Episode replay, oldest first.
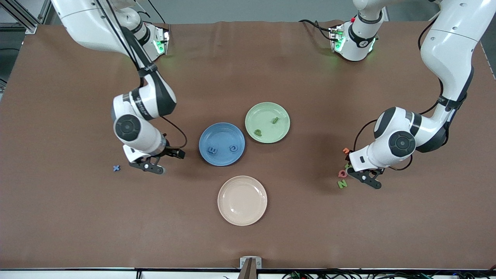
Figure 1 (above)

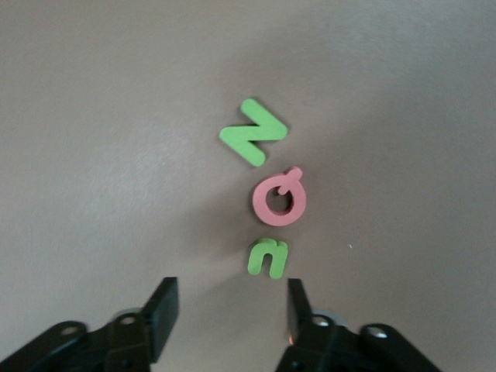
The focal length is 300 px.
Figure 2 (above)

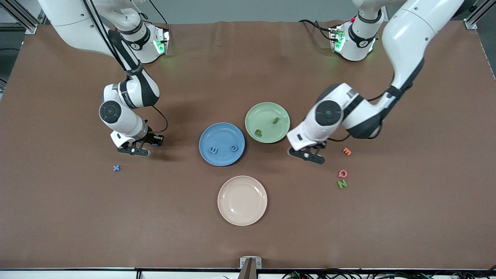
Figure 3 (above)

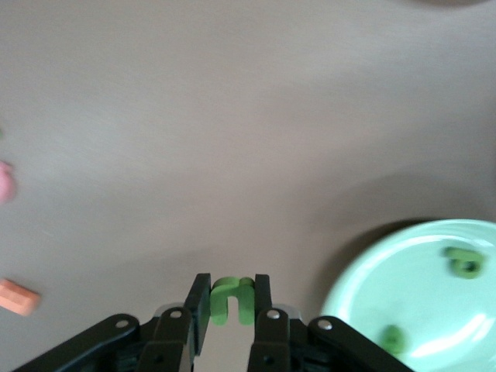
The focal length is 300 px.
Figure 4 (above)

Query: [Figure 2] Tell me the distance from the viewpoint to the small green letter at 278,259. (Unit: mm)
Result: 195mm
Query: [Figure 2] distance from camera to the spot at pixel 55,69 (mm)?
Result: 177mm
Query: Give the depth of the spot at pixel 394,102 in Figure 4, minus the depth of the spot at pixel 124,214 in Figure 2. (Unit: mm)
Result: 31mm
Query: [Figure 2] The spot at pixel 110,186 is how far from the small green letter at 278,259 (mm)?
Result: 119mm
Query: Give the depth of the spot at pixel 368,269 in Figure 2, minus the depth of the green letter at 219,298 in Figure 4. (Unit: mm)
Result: 54mm
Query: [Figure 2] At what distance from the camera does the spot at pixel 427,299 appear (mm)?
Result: 208mm
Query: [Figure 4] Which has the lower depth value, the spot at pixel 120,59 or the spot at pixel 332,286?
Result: the spot at pixel 120,59
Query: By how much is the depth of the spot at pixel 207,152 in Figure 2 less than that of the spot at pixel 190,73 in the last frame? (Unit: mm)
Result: 36mm
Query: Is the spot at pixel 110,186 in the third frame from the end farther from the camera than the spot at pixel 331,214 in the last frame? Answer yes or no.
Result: no
